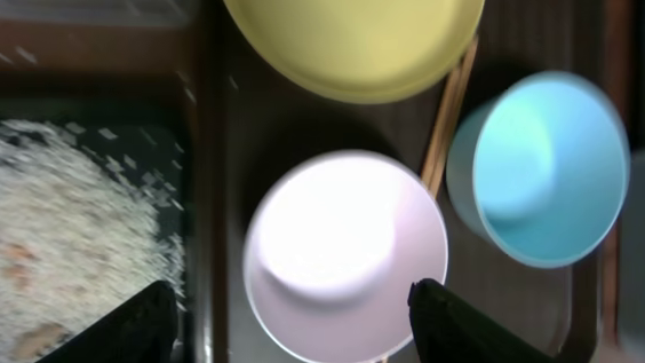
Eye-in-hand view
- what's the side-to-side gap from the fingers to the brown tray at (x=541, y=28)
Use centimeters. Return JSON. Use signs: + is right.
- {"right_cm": 19.6}
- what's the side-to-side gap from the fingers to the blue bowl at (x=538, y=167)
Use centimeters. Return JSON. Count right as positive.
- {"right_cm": 18.8}
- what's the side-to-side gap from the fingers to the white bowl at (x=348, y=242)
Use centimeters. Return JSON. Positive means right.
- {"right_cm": 3.9}
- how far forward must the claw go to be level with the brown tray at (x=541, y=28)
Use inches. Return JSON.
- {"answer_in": 9.3}
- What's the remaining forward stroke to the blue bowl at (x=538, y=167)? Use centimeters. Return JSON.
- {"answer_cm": 18.1}
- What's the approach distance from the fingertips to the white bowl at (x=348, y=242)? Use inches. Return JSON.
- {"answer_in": 5.3}
